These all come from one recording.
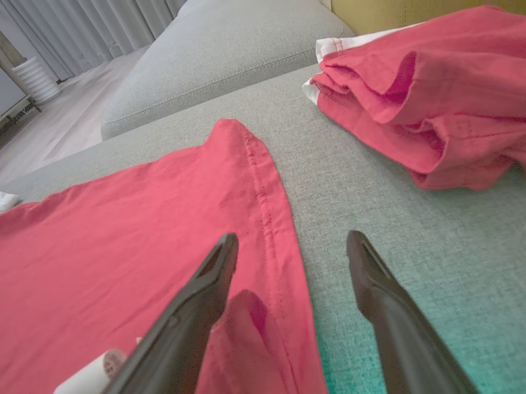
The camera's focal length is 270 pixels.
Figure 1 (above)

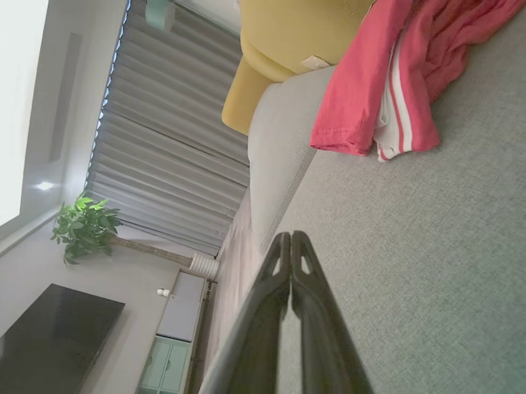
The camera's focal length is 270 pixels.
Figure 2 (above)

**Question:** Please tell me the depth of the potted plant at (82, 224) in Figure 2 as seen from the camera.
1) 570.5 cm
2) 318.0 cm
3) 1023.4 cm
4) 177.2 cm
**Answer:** 2

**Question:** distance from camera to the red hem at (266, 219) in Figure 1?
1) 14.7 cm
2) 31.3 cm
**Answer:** 1

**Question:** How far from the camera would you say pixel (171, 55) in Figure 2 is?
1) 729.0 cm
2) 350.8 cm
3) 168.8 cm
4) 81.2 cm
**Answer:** 2

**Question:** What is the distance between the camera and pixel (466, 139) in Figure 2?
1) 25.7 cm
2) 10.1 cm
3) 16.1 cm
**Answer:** 3

